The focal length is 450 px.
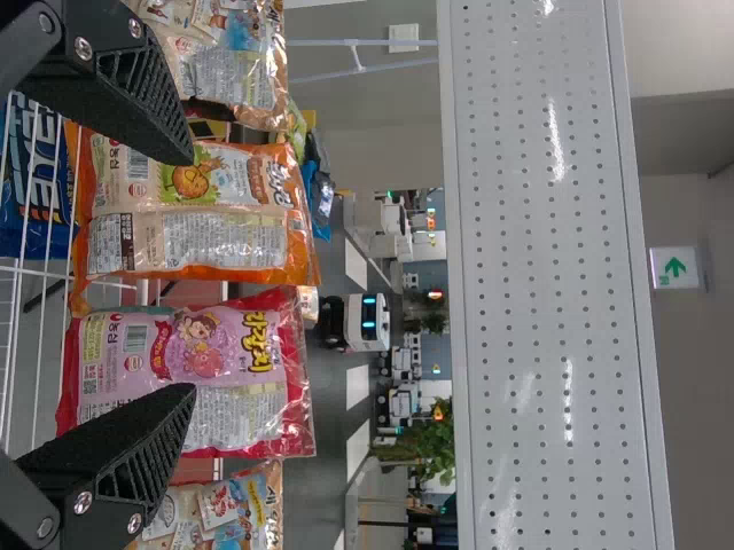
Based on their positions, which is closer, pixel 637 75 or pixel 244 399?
pixel 244 399

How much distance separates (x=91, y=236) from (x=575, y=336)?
0.452 metres

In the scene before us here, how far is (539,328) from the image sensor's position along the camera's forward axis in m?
0.438

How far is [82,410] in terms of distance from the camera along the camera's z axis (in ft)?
1.190

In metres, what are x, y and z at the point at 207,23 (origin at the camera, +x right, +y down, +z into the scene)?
(-0.169, -0.255, 0.458)

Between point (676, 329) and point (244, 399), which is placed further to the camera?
point (676, 329)

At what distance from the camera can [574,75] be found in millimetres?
464

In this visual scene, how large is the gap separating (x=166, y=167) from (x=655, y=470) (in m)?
0.529

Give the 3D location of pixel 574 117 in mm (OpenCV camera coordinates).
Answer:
(206, -159, 459)

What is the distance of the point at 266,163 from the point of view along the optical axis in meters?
0.477

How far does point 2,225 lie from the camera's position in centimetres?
42.5

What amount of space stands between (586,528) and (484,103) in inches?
16.73

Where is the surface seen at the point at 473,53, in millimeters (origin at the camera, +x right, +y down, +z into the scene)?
(108, -235, 481)

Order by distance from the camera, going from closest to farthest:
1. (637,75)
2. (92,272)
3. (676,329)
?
(92,272)
(637,75)
(676,329)

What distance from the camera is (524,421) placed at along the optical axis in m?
0.428

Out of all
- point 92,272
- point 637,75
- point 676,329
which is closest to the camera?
point 92,272

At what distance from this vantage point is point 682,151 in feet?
6.516

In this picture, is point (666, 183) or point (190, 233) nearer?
point (190, 233)

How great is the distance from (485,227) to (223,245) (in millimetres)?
259

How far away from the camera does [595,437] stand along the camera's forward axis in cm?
41.7

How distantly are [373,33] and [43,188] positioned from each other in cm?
167.5

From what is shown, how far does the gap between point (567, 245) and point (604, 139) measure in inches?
4.60

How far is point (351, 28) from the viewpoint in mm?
1846
